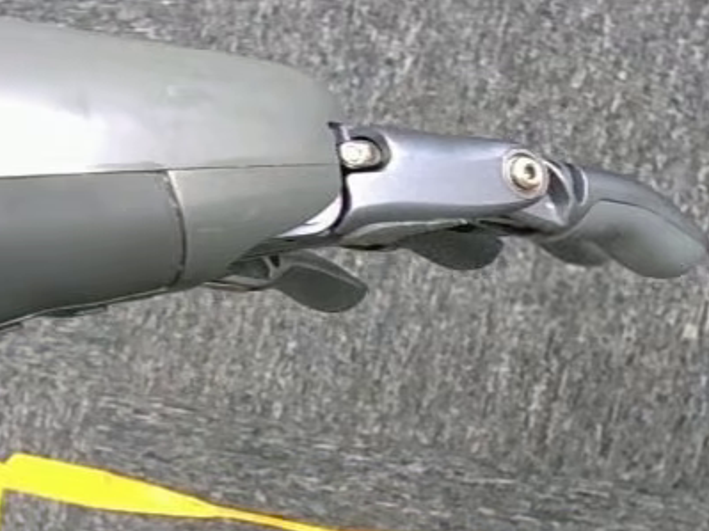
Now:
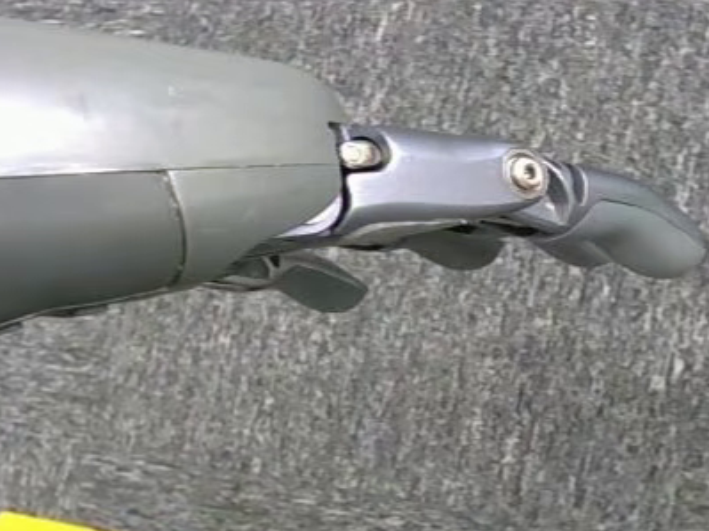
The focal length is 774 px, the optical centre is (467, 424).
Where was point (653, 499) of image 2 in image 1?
[680, 449]
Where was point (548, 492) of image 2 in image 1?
[573, 441]
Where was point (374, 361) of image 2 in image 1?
[400, 305]
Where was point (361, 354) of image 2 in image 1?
[388, 298]
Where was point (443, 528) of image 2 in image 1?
[465, 475]
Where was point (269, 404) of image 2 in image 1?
[291, 347]
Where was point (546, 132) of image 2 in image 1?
[587, 71]
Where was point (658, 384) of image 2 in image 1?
[690, 333]
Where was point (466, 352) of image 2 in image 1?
[495, 297]
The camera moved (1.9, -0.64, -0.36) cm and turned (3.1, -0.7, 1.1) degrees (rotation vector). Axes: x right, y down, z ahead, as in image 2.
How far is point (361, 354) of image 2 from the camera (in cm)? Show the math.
In image 1: (388, 298)
Lens distortion: small
Corrected for the turn = (388, 298) rotated by (-3.1, 0.7, -1.1) degrees = (396, 342)
Parallax in x = 396 − 361 = 35 px
Pixels from centre = 396 − 467 = -71 px
Depth = (focal length × move right − pixels from centre × move ahead) ÷ parallax = (774 × 1.9 − (-71) × (-0.36)) ÷ 35 = (1470.6 − 25.56) ÷ 35 = 1445.04 ÷ 35 = 41.3 cm
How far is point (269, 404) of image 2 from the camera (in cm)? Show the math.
In image 1: (291, 347)
Lens distortion: small
Corrected for the turn = (291, 347) rotated by (-3.1, 0.7, -1.1) degrees = (301, 393)
Parallax in x = 301 − 269 = 32 px
Pixels from centre = 301 − 467 = -166 px
Depth = (focal length × move right − pixels from centre × move ahead) ÷ parallax = (774 × 1.9 − (-166) × (-0.36)) ÷ 32 = (1470.6 − 59.76) ÷ 32 = 1410.84 ÷ 32 = 44.1 cm
